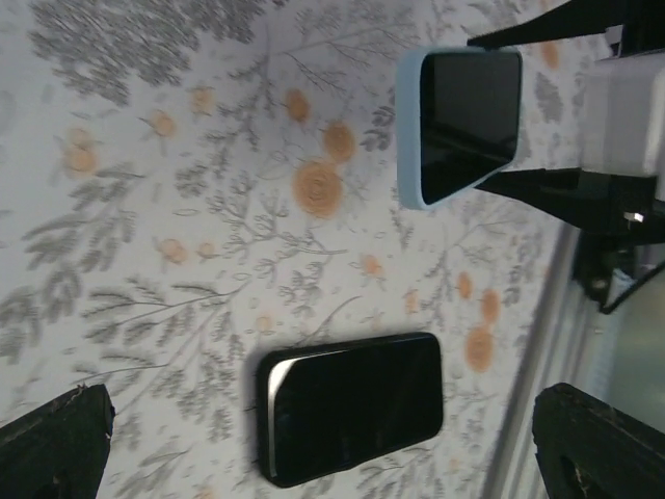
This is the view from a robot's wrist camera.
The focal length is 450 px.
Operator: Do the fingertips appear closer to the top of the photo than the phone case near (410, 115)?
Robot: no
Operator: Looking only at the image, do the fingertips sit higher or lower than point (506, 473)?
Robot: higher
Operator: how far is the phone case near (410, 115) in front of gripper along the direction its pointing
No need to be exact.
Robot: roughly 13 centimetres
